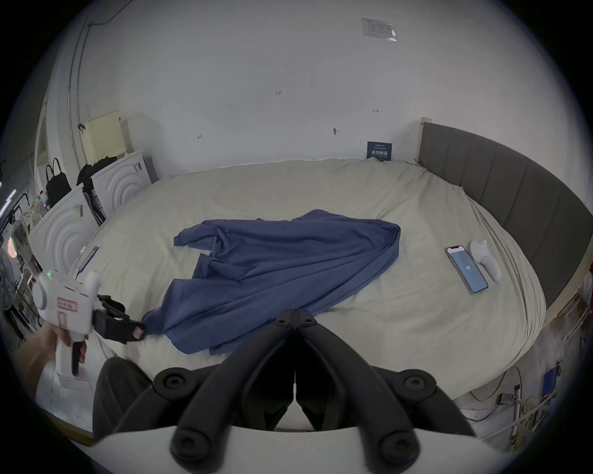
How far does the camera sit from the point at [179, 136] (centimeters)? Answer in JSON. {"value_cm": 107.1}
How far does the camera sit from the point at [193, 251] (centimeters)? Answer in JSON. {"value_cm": 42.4}
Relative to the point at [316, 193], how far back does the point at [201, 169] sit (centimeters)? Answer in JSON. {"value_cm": 63.9}
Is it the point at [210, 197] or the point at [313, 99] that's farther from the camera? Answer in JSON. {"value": "point at [313, 99]"}
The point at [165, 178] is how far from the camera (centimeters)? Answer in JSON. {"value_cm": 114.9}
